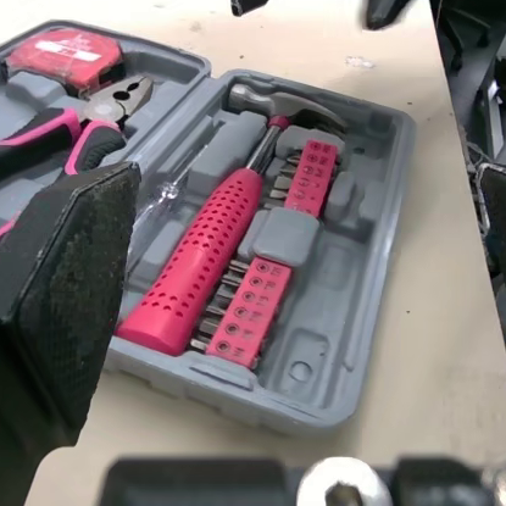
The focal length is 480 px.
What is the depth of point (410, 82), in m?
0.367
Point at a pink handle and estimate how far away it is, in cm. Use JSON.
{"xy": [160, 323], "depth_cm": 15.6}
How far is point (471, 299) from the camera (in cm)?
20.5
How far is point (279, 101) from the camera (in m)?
0.278
